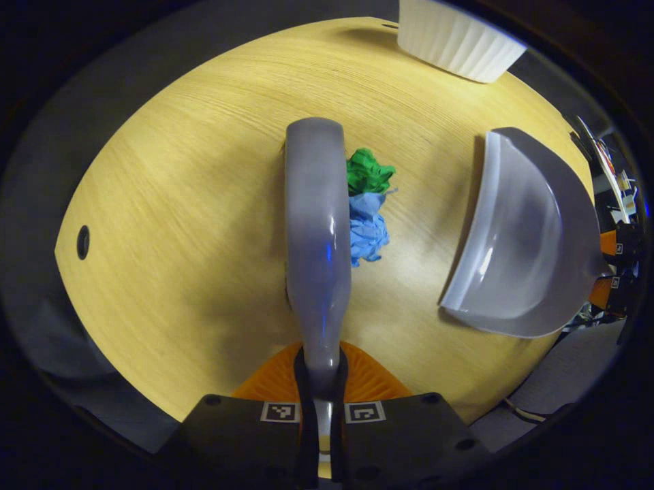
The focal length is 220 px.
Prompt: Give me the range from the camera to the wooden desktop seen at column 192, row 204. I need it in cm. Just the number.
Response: 17.3

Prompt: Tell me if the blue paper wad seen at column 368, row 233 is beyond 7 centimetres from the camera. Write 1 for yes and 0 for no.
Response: 1

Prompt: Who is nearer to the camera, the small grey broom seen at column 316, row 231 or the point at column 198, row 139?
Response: small grey broom seen at column 316, row 231

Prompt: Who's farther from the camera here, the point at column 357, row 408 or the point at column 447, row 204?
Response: point at column 447, row 204

